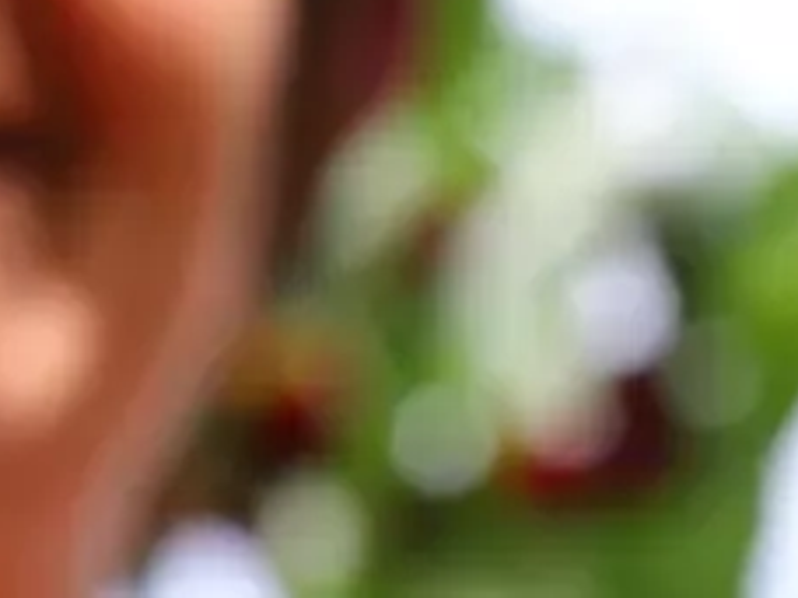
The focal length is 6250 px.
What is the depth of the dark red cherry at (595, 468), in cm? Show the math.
Edge pixels: (505, 485), (661, 374)
Real span ≈ 6.5 cm
Apparent span = √((661 − 505)² + (485 − 374)²) = 191 px
Distance = focal length × real span / apparent span = 6250 × 6.5 / 191 = 212.7 cm
